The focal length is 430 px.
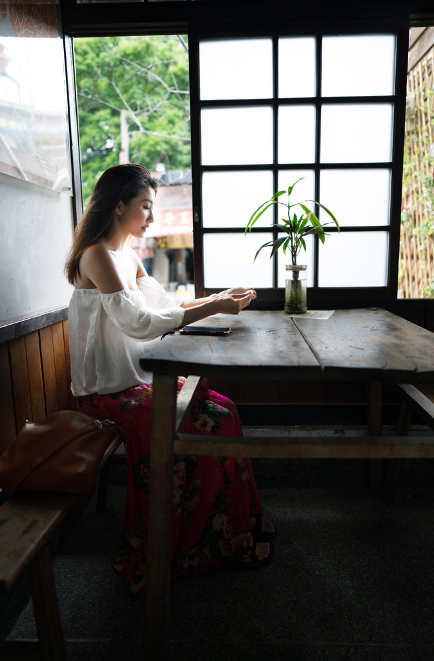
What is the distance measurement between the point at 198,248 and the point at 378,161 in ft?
3.29

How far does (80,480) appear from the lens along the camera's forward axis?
3.53ft

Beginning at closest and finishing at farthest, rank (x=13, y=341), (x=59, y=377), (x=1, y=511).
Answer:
(x=1, y=511) < (x=13, y=341) < (x=59, y=377)

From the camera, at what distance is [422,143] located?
327 cm

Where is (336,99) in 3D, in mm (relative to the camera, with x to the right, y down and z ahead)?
(581, -1129, 2090)

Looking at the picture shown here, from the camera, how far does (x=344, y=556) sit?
5.21 feet

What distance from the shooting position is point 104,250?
1.58 m

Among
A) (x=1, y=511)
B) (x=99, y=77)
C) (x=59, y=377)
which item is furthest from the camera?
(x=99, y=77)

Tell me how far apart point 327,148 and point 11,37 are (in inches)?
56.6

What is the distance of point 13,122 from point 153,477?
1.30 meters

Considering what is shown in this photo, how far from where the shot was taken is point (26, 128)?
63.0 inches

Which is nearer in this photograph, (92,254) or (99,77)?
(92,254)

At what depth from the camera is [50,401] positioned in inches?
71.7

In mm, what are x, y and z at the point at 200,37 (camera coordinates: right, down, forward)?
(-79, -1406, 2053)

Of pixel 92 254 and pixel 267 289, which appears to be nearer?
pixel 92 254

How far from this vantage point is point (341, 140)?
2.15 meters

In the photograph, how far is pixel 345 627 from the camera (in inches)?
49.6

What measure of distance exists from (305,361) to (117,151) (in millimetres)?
9318

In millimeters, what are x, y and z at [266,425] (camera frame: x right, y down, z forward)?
(256, 494, 2223)

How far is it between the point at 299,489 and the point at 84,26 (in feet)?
8.04

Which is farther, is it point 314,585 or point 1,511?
point 314,585

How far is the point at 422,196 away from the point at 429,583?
9.21 ft

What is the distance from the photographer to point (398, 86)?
2.07 m
